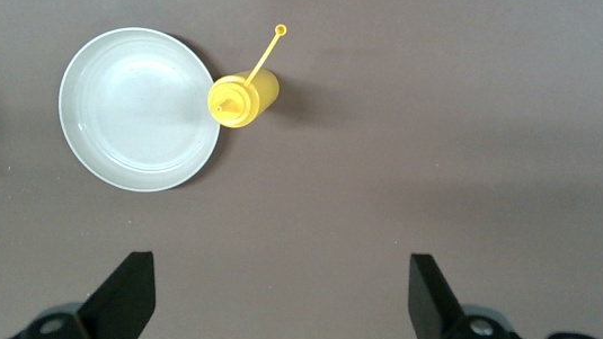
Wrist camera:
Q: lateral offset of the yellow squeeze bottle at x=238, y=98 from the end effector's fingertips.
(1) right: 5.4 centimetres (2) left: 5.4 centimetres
2
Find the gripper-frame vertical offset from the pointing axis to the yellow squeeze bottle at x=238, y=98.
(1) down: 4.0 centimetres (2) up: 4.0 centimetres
2
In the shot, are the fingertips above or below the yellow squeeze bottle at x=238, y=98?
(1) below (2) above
1
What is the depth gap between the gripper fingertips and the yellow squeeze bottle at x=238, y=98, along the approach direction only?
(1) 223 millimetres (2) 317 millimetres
1
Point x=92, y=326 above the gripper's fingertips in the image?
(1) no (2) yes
1
